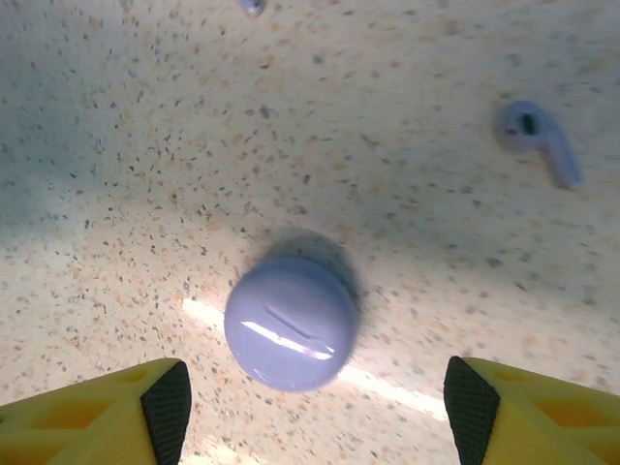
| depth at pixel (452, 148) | 5 inches. |
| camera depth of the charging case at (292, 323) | 5 inches. |
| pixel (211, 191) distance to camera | 6 inches. |
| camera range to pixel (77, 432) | 2 inches. |
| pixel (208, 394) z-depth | 7 inches. |
